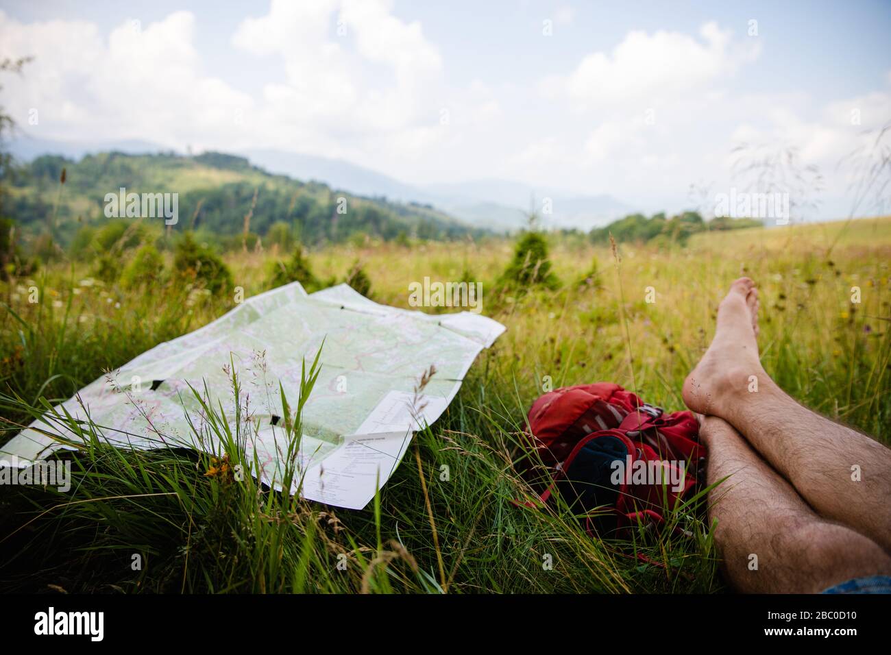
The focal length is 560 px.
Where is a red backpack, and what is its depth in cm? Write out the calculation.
Pixel: (613, 453)
Edges: (529, 427), (702, 477)
Apparent size = √((702 − 529)² + (477 − 427)²) = 180 px
Real size ≈ 36.0 cm
Depth = focal length × real size / apparent size = 560 × 36.0 / 180 = 112.0 cm
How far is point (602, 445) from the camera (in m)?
1.095
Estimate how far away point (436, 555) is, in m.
1.026
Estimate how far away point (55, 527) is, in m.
1.019
